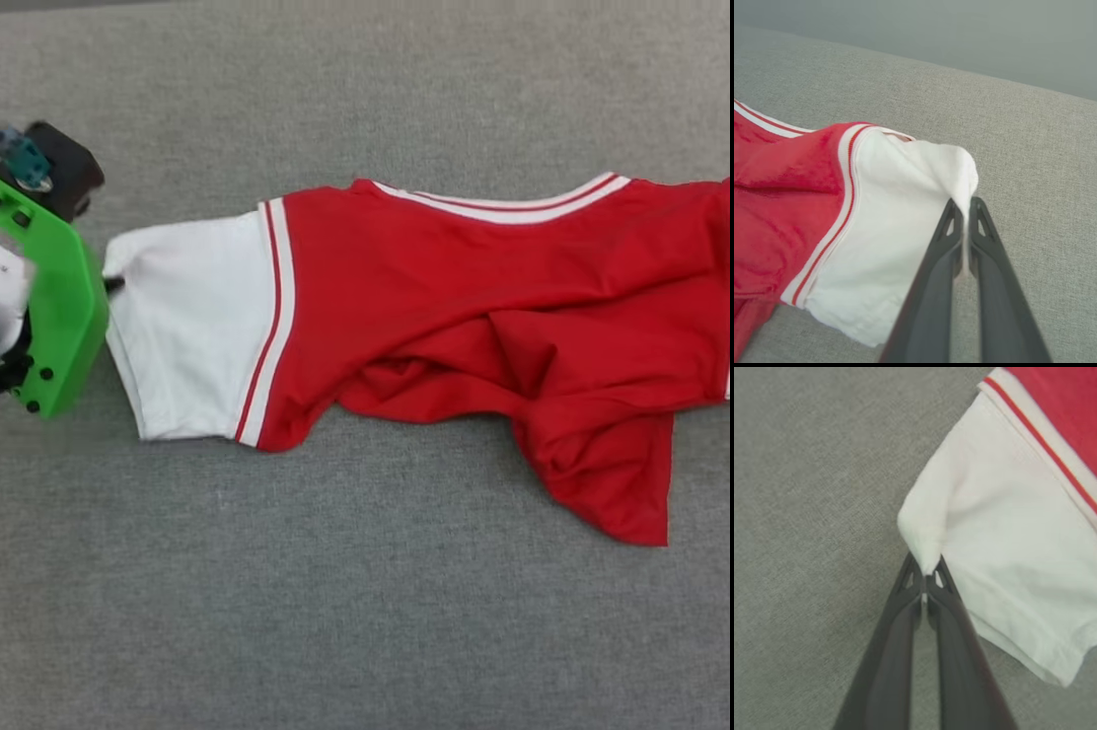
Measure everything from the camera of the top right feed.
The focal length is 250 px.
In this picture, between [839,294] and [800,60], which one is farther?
[800,60]

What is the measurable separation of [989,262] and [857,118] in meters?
0.232

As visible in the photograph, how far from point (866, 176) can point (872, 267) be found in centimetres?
5.3

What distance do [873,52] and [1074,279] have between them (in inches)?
14.22

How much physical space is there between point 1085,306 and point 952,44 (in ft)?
1.623

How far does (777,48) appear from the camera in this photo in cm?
34.6

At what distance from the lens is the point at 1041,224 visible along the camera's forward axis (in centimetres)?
20.7

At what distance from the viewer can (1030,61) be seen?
0.453m

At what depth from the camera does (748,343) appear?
18.3cm

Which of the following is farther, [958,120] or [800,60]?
[800,60]

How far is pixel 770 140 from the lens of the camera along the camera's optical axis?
0.245 m

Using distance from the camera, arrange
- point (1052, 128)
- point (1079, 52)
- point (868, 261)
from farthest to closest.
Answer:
point (1079, 52) → point (1052, 128) → point (868, 261)

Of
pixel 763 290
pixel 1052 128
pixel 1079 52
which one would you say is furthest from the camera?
pixel 1079 52

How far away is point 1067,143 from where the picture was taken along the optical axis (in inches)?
9.91

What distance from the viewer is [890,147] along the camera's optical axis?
148mm

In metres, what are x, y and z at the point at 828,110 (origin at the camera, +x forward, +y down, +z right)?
(0.278, -0.076, -0.091)

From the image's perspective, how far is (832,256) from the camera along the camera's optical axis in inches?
6.34

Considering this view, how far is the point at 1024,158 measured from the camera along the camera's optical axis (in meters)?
0.241

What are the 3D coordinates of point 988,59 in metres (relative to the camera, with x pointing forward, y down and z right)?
(0.486, -0.250, 0.148)

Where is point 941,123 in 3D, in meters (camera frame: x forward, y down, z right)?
(0.268, -0.063, 0.028)

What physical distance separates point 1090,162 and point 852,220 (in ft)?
0.790

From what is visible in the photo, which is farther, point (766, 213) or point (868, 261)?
point (766, 213)

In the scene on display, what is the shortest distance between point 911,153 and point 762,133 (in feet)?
0.589
